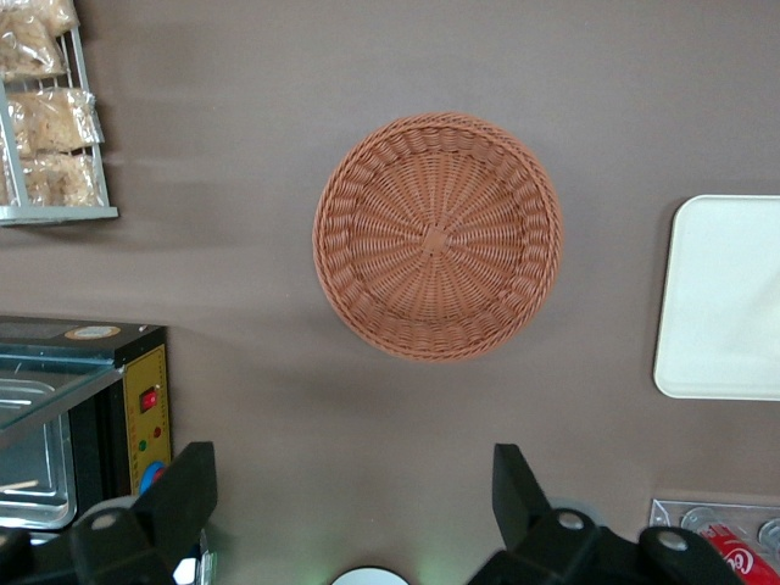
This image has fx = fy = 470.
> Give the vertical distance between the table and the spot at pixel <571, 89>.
0.0 cm.
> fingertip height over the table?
46.8 cm.
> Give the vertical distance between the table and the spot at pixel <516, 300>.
3.6 cm.
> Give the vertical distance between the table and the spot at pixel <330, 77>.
0.0 cm.
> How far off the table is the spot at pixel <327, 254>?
4.8 cm.
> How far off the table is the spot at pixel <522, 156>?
6.0 cm.
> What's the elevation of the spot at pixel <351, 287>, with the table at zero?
2.9 cm.
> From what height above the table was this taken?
61.7 cm.
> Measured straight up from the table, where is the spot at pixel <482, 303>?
1.5 cm.
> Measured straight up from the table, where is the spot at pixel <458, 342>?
4.2 cm.
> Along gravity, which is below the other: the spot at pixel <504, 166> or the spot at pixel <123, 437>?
The spot at pixel <504, 166>.
